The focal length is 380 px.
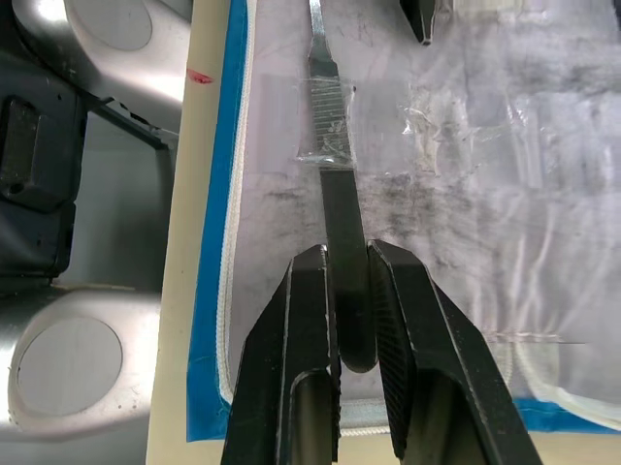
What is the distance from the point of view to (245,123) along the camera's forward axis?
0.405ft

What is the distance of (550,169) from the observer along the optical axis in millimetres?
122

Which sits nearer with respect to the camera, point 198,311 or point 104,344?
point 198,311

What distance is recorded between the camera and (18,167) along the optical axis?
21.0 centimetres

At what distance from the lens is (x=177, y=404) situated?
11.2 centimetres

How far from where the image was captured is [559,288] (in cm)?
11.4

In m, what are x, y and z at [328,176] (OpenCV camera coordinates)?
(0.005, -0.015, 0.117)

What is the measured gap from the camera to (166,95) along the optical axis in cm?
31.9

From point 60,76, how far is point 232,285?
0.251 metres

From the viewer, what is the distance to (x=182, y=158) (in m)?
0.127

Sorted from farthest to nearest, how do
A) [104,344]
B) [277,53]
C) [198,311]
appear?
[104,344], [277,53], [198,311]

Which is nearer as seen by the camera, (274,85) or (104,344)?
(274,85)

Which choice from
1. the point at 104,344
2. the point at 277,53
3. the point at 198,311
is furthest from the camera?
the point at 104,344

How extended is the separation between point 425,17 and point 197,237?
0.341 ft

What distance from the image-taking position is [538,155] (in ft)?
0.403

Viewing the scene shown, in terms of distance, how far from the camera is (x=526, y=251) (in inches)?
4.56

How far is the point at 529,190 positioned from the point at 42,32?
300 millimetres

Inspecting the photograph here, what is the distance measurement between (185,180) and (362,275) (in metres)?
0.066

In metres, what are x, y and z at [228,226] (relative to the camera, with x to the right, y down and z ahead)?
(-0.025, 0.000, 0.116)

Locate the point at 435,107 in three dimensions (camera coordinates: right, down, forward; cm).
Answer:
(4.1, -4.0, 12.6)

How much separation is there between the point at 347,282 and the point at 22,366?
0.213 m

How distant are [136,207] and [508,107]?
753 mm
